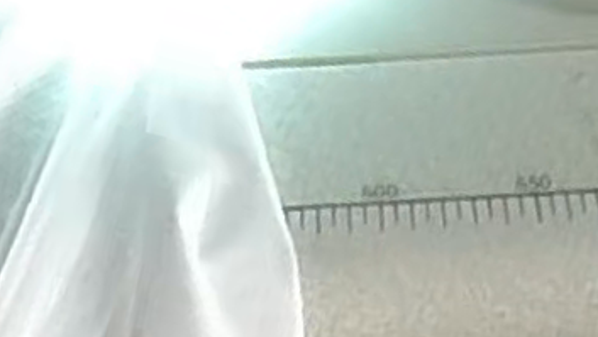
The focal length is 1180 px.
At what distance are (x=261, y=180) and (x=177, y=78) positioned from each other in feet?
0.177

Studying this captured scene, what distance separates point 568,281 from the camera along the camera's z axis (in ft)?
1.180

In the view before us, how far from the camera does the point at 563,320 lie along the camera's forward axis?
1.192 feet

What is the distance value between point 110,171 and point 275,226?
0.053 m

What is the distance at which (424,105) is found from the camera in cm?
40.1

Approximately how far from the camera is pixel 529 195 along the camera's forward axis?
0.374 m

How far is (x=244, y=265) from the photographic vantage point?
35.7 centimetres

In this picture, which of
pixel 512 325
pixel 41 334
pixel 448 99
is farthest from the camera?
pixel 448 99

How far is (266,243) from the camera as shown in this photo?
36.3 cm

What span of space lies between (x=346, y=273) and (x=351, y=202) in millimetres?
27

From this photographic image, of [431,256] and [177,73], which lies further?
[177,73]

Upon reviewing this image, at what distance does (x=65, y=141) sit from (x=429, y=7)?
146 mm

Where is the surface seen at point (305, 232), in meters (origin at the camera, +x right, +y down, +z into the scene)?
(0.002, 0.020, 0.371)

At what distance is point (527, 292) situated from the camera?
14.20 inches

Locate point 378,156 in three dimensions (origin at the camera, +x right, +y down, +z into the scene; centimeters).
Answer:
(2.6, -0.4, 38.9)

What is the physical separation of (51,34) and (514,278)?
17.7 cm

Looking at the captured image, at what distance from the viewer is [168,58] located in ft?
1.351

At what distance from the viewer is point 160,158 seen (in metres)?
0.375

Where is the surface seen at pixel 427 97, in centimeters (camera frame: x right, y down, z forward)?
(4.4, -2.4, 40.4)

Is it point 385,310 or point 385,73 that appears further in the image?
point 385,73

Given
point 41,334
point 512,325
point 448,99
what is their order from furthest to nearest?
point 448,99 > point 512,325 > point 41,334

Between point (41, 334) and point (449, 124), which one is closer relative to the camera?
point (41, 334)

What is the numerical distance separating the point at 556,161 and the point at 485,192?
2.7 cm
